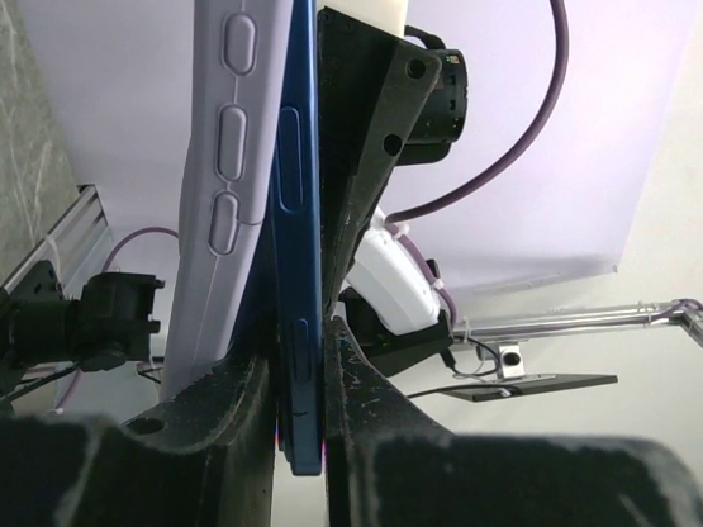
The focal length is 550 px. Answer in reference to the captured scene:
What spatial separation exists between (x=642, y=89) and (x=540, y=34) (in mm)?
200

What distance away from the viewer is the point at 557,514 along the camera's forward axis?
0.104 feet

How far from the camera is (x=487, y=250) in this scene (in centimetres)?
94.3

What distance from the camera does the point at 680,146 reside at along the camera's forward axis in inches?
36.24

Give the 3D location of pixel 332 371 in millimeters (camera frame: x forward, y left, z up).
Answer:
(101, 4, -20)

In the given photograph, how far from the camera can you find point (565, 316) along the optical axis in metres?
0.925

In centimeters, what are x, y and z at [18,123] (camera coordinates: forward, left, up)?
(58.4, 36.9, 15.5)

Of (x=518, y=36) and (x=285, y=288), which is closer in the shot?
(x=285, y=288)

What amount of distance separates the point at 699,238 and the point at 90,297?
104.1cm

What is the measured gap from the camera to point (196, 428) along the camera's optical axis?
0.073 meters

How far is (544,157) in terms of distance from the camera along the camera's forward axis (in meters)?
0.862

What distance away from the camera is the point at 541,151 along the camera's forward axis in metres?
0.855

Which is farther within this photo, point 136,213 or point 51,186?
point 136,213

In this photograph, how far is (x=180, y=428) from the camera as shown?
0.237ft

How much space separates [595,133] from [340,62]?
741 millimetres

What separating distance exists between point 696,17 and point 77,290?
91.7 centimetres

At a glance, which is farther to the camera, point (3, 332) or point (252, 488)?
point (3, 332)

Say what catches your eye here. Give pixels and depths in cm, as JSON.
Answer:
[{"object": "lavender case", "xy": [226, 143], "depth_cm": 8.4}]
